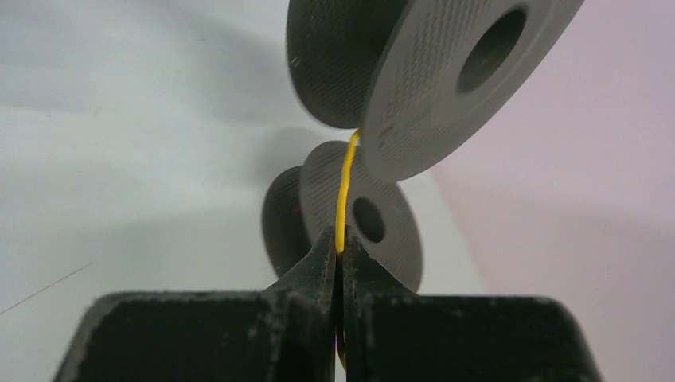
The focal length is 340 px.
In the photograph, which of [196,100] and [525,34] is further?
[196,100]

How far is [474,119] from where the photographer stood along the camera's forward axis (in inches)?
9.73

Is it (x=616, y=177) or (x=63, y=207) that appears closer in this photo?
(x=63, y=207)

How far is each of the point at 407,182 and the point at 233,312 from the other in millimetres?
624

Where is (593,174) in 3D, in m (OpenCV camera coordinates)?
(0.440, -0.031, 0.590)

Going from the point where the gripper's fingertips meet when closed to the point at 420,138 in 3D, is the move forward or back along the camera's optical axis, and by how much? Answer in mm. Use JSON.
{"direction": "forward", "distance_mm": 61}

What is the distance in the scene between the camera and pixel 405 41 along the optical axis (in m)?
0.135

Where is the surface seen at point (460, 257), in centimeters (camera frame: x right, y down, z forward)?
(23.6, 12.8, 67.1)

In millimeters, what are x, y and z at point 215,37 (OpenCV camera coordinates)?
(-157, -195, 427)

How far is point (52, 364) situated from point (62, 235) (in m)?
0.080

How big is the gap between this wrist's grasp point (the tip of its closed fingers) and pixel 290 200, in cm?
21.7

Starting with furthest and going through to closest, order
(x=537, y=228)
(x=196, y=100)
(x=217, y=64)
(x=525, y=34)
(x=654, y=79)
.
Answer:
1. (x=537, y=228)
2. (x=654, y=79)
3. (x=217, y=64)
4. (x=196, y=100)
5. (x=525, y=34)

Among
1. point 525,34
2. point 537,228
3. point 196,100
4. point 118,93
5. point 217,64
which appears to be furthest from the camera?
point 537,228

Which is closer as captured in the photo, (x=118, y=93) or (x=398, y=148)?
(x=398, y=148)

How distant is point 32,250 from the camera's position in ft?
0.709

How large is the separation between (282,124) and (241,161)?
10.1 cm

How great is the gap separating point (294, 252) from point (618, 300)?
1.958 ft

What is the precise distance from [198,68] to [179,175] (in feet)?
0.477

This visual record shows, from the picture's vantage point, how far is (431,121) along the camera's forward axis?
0.202 metres

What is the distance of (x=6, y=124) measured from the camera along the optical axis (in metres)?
0.235

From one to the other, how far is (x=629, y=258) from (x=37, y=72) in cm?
81.4

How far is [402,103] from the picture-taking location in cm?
16.6

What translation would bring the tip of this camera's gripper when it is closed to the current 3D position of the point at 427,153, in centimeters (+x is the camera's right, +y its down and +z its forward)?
(6.1, -4.4, 8.6)

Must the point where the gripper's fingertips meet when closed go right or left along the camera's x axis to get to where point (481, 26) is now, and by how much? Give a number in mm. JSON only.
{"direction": "right", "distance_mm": 67}

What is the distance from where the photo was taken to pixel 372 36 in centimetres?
17.9

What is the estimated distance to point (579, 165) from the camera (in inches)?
23.64

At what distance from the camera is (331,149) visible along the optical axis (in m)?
0.385
